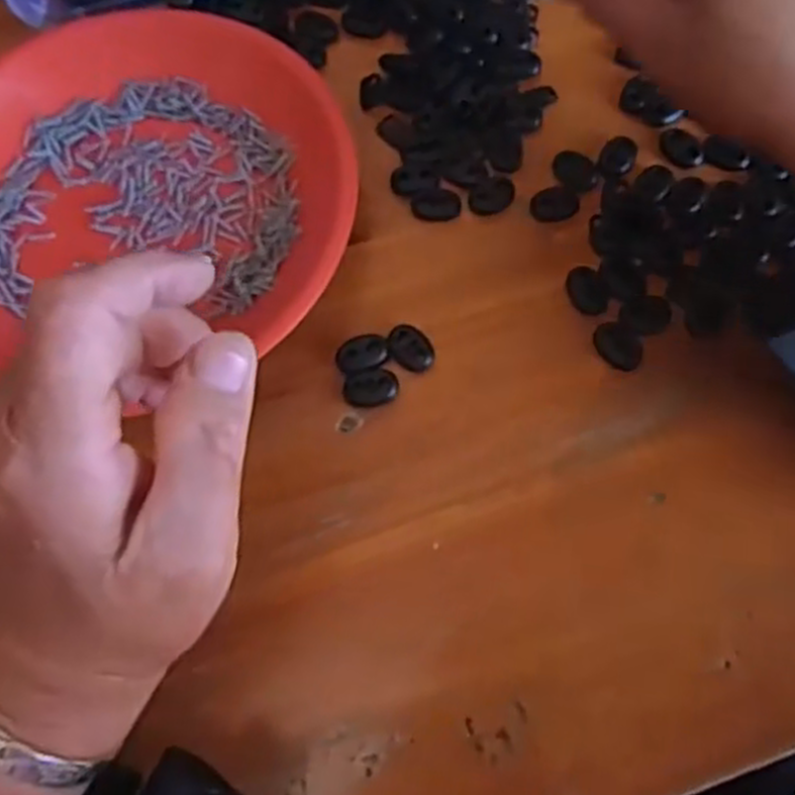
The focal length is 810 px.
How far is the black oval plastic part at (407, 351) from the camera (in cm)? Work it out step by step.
Opposite edges: (409, 324), (409, 372)
Real size ≈ 2.0 cm
Apparent size = 372 - 324 = 48 px
Distance from the camera = focal length * real size / apparent size = 810 * 2.0 / 48 = 33.8 cm
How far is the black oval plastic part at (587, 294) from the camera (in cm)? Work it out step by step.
Opposite edges: (588, 266), (588, 316)
Real size ≈ 2.2 cm
Apparent size = 316 - 266 = 50 px
Distance from the camera = focal length * real size / apparent size = 810 * 2.2 / 50 = 35.6 cm
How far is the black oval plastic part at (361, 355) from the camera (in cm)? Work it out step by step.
Opposite edges: (335, 361), (387, 347)
Real size ≈ 2.3 cm
Apparent size = sqrt((387 - 335)^2 + (361 - 347)^2) = 54 px
Distance from the camera = focal length * real size / apparent size = 810 * 2.3 / 54 = 34.5 cm
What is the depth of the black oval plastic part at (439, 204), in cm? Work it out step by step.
Opposite edges: (410, 205), (462, 205)
Real size ≈ 2.4 cm
Apparent size = 462 - 410 = 52 px
Distance from the camera = focal length * real size / apparent size = 810 * 2.4 / 52 = 37.4 cm
